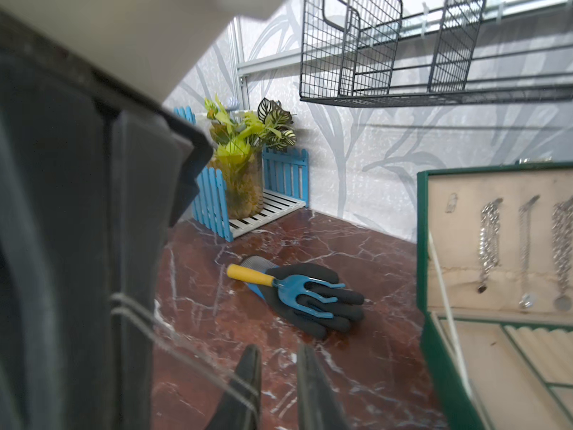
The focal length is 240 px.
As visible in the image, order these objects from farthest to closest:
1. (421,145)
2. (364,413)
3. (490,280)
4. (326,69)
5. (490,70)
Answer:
(326,69) > (421,145) > (490,70) > (490,280) > (364,413)

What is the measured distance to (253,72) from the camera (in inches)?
29.83

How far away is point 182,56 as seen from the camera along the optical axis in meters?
0.08

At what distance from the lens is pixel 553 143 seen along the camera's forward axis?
0.40 m

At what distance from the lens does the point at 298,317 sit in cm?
36.4

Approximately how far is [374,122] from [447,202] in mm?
321

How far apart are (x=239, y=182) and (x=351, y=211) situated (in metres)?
0.32

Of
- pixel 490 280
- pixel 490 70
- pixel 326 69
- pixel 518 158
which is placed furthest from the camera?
pixel 326 69

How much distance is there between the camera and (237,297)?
42.8 centimetres

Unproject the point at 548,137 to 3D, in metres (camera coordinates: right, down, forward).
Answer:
(0.411, -0.114, 0.396)

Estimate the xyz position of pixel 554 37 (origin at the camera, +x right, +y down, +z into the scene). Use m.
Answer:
(0.370, -0.230, 0.351)

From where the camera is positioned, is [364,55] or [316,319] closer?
[316,319]

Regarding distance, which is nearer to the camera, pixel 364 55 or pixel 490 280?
pixel 490 280

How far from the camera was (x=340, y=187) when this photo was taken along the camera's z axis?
0.69 meters

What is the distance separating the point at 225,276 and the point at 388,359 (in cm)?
30.8

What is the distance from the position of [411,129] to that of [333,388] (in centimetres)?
48.0

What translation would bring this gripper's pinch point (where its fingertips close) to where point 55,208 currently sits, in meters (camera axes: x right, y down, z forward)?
(-0.042, -0.052, -0.050)

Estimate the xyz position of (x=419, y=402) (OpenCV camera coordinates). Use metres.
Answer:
(0.147, 0.194, 0.271)

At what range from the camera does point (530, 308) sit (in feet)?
0.99

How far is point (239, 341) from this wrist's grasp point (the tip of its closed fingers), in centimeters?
29.1

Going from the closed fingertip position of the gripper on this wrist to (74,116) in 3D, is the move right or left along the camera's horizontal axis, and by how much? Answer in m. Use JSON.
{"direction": "left", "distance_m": 0.045}

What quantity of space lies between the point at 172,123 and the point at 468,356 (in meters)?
0.35

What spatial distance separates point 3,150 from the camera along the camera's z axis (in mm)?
42

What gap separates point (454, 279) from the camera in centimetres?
31.5

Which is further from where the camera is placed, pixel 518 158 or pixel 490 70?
pixel 518 158

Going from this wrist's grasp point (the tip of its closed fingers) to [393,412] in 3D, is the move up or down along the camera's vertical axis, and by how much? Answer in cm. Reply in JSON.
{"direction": "down", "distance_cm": 14.8}

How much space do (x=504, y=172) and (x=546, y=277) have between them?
127 mm
